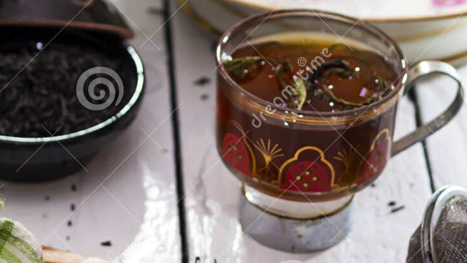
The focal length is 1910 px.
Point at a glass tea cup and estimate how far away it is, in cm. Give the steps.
Pixel: (311, 141)
Opposite edges: (264, 242), (361, 22)
Apparent size = √((361 − 264)² + (242 − 22)²) = 240 px
Actual size ≈ 8.8 cm
Distance = focal length × actual size / apparent size = 1910 × 8.8 / 240 = 70.0 cm
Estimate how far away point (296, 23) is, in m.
0.729
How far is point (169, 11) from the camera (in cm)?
84.4
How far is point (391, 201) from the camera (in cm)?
74.3
